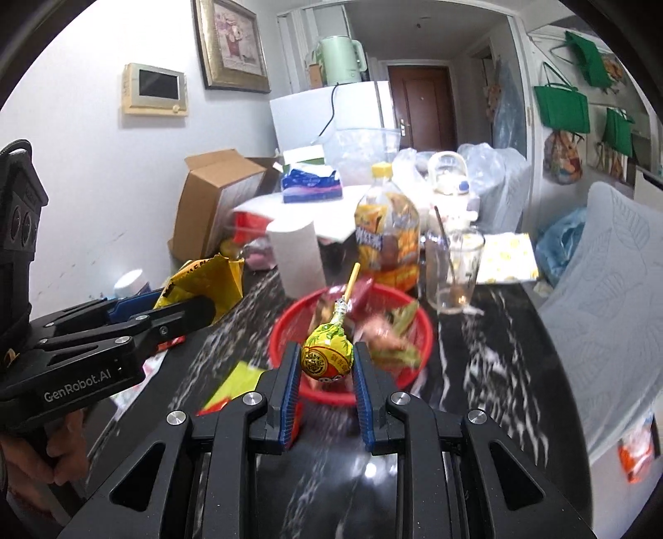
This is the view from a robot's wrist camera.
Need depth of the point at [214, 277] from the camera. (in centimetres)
14.9 centimetres
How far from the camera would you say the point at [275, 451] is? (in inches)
2.6 inches
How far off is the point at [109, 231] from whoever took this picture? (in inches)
15.1 inches
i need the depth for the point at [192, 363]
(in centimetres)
33.9 centimetres
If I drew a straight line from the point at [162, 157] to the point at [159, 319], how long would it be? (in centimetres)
63.0 centimetres
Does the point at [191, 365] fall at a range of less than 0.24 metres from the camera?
no
